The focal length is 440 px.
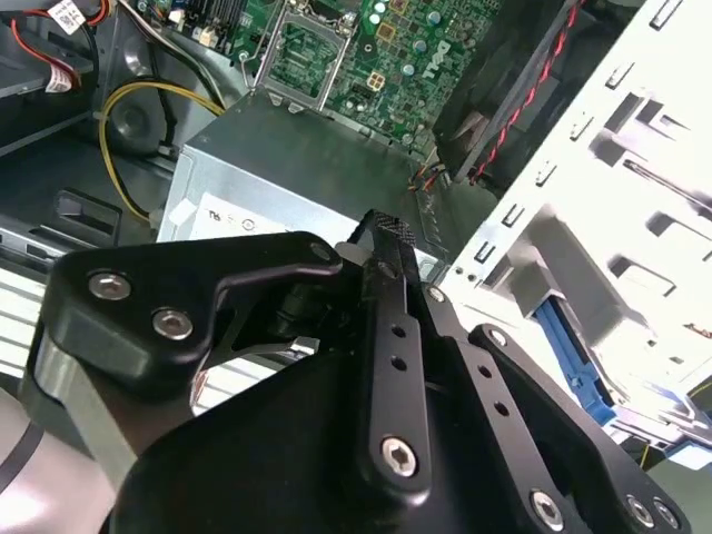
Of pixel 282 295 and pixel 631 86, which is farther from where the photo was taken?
pixel 631 86

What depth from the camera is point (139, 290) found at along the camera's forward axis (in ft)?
0.250

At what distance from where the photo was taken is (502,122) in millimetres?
185

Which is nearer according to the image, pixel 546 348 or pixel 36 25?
pixel 36 25

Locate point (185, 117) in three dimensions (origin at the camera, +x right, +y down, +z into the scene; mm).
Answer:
(-134, -116, 346)

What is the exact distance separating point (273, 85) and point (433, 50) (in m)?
0.113

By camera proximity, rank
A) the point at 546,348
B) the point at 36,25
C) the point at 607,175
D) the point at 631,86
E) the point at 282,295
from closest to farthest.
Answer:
the point at 282,295 → the point at 631,86 → the point at 36,25 → the point at 607,175 → the point at 546,348

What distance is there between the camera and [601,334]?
0.266 m

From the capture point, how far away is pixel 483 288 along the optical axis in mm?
420

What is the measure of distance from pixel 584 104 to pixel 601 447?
5.18 inches

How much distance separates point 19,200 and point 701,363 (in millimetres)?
619

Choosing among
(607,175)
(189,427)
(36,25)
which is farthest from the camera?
(607,175)

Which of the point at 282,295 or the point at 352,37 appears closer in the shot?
the point at 282,295

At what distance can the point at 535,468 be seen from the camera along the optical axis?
0.244 ft

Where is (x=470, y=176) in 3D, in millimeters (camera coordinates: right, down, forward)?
(54, -41, 206)

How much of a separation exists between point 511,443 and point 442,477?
14 mm

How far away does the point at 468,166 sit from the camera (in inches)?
7.80

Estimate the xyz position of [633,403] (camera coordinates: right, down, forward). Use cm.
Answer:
(18.6, 9.3, 29.0)

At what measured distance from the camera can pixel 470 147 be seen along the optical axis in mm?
224

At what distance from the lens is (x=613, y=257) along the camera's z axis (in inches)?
15.35

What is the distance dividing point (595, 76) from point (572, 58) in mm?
15

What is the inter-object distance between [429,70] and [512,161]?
14.8cm

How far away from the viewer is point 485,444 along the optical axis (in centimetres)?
7.9
